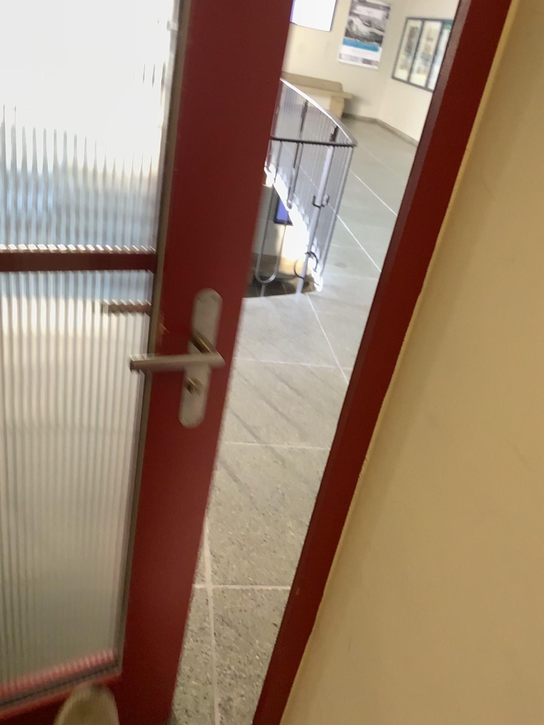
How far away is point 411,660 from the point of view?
1.38 feet

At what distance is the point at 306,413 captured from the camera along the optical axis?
2.60 metres

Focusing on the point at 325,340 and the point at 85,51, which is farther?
the point at 325,340

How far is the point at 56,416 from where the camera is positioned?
5.01 ft

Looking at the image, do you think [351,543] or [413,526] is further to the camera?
[351,543]

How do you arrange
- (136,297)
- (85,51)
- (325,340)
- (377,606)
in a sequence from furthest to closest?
1. (325,340)
2. (136,297)
3. (85,51)
4. (377,606)

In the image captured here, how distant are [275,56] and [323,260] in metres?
3.18

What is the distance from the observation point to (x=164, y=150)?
2.47 ft

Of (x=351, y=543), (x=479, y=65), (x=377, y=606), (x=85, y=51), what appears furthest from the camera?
(x=85, y=51)

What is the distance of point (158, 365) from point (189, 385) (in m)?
0.05

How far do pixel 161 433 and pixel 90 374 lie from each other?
566 millimetres

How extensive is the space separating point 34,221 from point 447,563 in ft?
2.79

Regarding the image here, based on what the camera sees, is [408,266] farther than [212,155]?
No

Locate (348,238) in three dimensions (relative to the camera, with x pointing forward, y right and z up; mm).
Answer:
(4863, 604, 983)

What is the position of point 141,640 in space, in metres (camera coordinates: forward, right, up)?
(1.16, -0.25, -0.54)

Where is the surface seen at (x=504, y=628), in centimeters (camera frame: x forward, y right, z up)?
(32, 12, -14)

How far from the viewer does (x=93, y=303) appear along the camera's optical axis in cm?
129

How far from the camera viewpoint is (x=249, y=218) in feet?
2.59

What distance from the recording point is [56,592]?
1.61m

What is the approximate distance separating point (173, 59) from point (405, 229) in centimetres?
41

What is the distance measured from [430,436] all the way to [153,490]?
0.68 metres

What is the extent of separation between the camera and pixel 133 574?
107 cm

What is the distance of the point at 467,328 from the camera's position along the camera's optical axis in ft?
1.25
